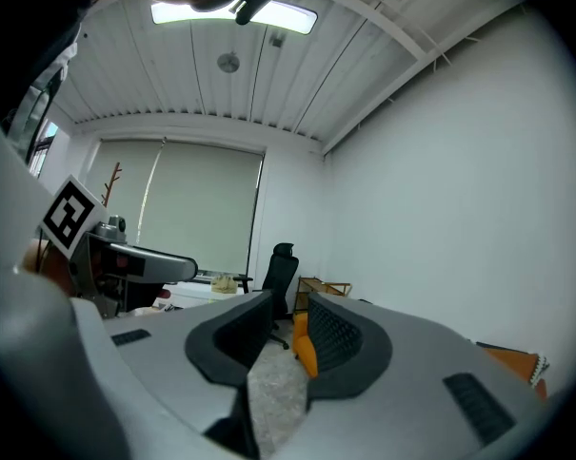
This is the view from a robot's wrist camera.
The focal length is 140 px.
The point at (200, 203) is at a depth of 182.0 centimeters.
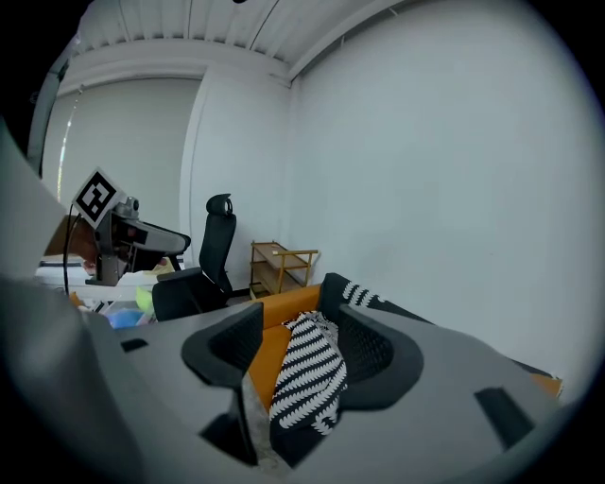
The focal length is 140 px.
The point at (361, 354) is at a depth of 6.3 centimeters.
